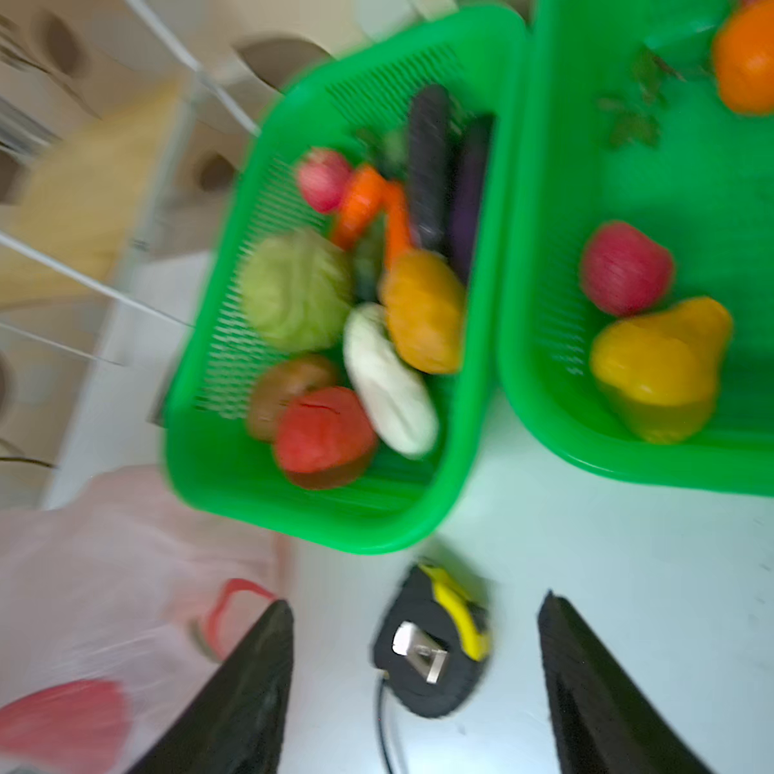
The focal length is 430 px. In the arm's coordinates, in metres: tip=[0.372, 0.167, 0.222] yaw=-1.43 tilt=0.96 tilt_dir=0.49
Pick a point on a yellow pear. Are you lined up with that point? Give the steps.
Yellow pear: pixel (661, 365)
Where the gripper would land if lowered straight down: (565, 592)
Error right in the image ≈ 0.073 m
Error up in the image ≈ 0.100 m
Image right, in the arm's axes = (cos(yaw), sin(yaw)) = (cos(-1.43), sin(-1.43)) = (0.140, -0.990)
Image up, in the arm's axes = (-sin(yaw), cos(yaw)) = (0.990, 0.140)
Move = error right × image right + error up × image up = 0.073 × (0.140, -0.990) + 0.100 × (0.990, 0.140) = (0.109, -0.058) m
New position = tip + move = (0.372, 0.167) + (0.109, -0.058) = (0.481, 0.109) m
Distance to move = √(0.109² + (-0.058)²) = 0.123 m
Lined up (within 0.02 m)? 0.123 ≥ 0.02, so no
